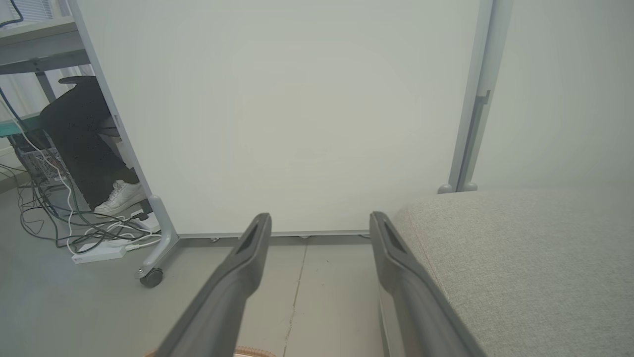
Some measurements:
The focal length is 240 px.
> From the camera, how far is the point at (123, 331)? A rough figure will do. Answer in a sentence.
I'd say 26 in.
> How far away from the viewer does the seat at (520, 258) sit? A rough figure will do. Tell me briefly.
Roughly 12 in from the viewpoint.
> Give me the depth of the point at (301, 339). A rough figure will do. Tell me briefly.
Roughly 24 in from the viewpoint.
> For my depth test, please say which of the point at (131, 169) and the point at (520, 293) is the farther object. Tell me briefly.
the point at (131, 169)
